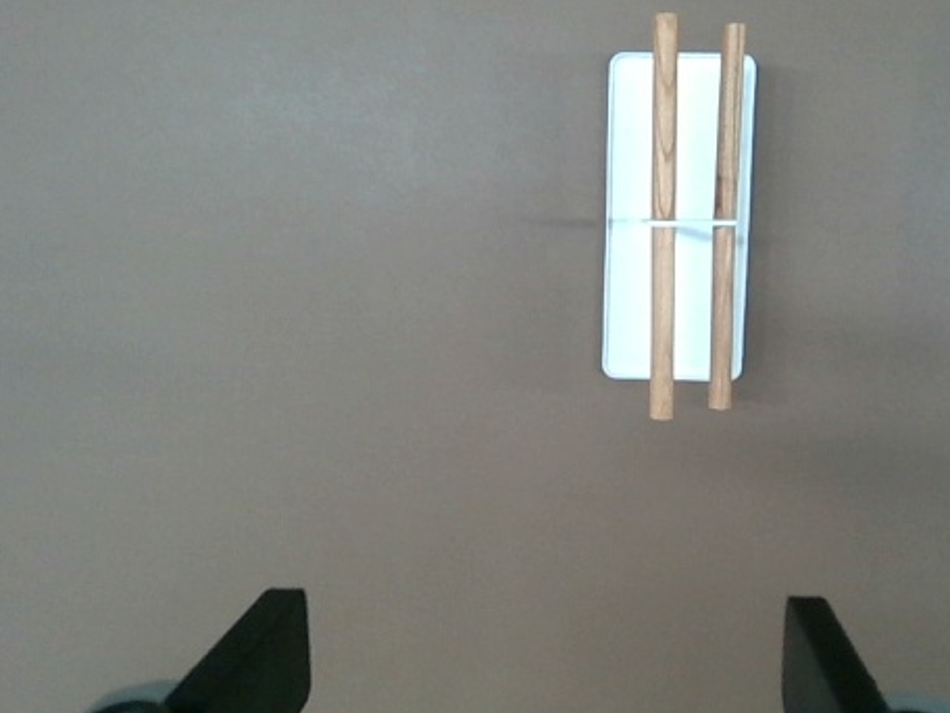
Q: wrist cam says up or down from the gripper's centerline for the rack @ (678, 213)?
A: up
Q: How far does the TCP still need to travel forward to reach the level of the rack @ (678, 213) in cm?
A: roughly 38.2 cm
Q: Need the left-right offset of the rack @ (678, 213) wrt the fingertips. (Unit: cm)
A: right 6.2 cm
